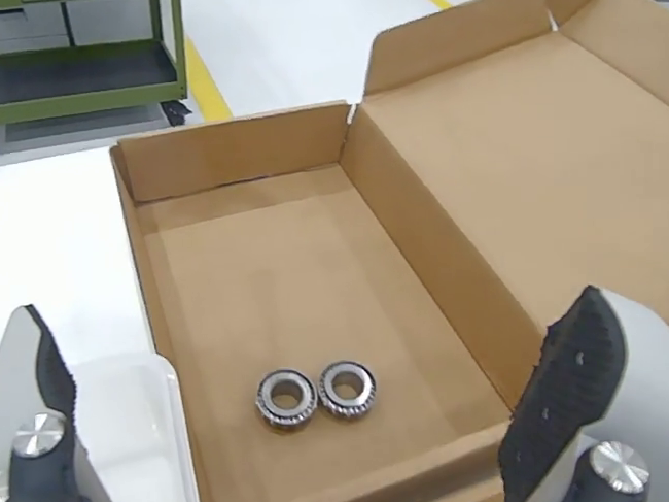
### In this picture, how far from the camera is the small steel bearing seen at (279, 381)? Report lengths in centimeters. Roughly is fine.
Its depth is about 31 cm.

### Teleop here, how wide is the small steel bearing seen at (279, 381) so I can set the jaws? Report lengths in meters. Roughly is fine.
Something like 0.04 m.

